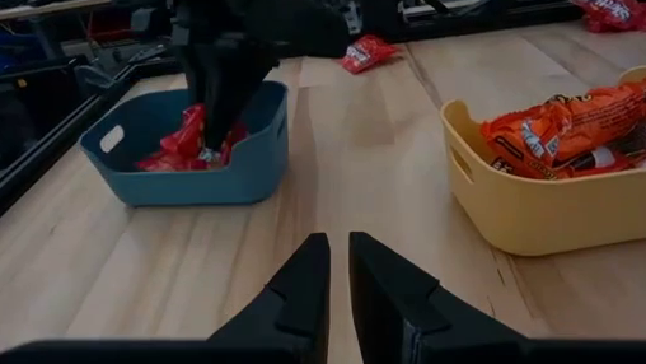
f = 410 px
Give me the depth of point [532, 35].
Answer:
527 mm
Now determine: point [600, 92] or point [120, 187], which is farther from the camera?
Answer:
point [120, 187]
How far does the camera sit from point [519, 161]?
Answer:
237 mm
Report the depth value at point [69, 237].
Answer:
300 mm
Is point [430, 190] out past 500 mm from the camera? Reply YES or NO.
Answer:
NO
